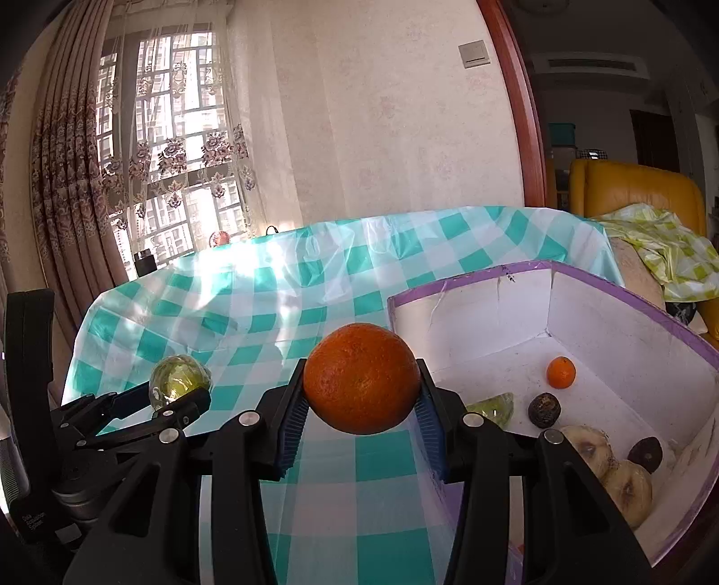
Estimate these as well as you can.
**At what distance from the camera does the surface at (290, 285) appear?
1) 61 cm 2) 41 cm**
1

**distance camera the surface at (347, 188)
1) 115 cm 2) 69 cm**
1

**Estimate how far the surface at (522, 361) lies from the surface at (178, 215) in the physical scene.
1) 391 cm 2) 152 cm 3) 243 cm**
2

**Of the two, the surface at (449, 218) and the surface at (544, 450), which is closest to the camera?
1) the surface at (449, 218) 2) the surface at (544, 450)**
2

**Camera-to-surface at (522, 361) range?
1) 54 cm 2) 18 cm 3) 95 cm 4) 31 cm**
4

